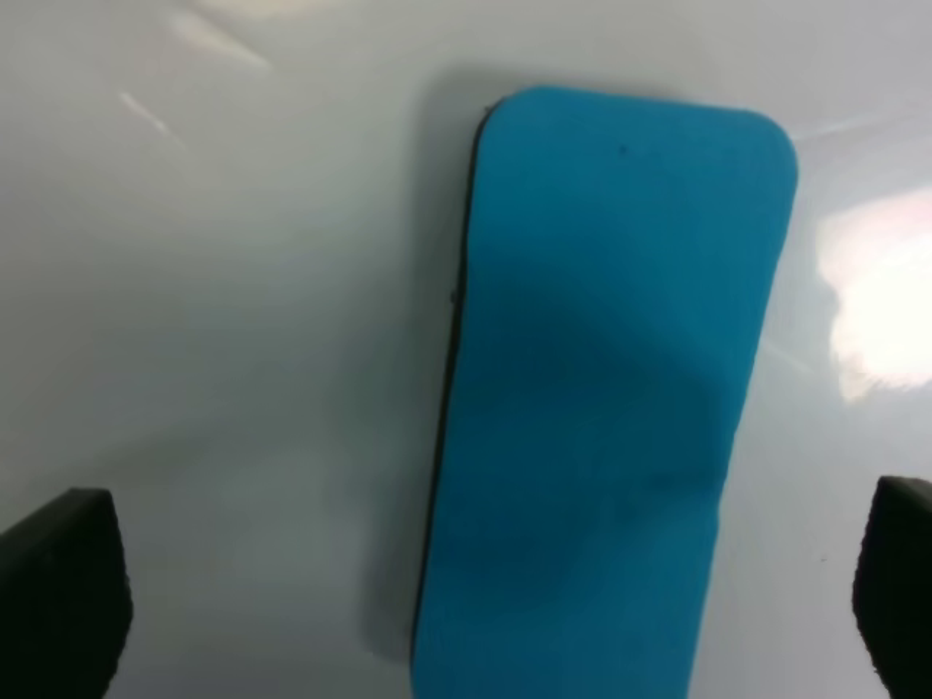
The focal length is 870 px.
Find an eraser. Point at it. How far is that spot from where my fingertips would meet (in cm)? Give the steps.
Where the fingertips would meet: pixel (496, 579), depth: about 12.0 cm
Eraser: pixel (612, 395), depth: about 13.9 cm
Forward = object depth - fingertip depth = 13.9 - 12.0 = 1.9 cm
Right of the fingertips: about 1.9 cm
Down from the fingertips: about -2.4 cm
Distance = sqrt(forward^2 + right^2 + down^2) = sqrt(1.9^2 + 1.9^2 + (-2.4)^2) = 3.6 cm
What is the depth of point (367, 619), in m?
0.164
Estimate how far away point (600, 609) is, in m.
0.148
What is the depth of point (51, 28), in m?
0.134
